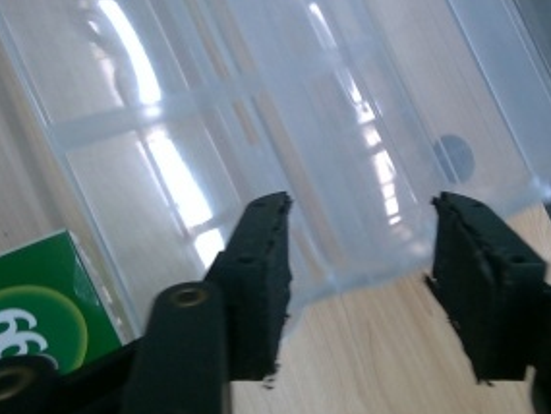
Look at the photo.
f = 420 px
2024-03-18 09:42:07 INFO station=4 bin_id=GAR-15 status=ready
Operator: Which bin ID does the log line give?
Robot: GAR-15
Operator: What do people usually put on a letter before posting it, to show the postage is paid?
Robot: A stamp
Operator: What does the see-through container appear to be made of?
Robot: It appears to be made of clear plastic.
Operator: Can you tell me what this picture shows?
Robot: A black two-fingered gripper is held above a clear divided container on a light wood-look surface, with part of a green box at the left.
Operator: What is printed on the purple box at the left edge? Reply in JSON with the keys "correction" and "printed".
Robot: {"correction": "The box at the left edge is green, not purple.", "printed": "White lettering inside a yellow-green ring, only partly in view"}
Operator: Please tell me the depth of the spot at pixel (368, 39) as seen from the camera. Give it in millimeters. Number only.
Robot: 387
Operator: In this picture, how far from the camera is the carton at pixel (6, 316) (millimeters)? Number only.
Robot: 203
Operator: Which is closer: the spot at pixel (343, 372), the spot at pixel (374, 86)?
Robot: spot at pixel (343, 372)
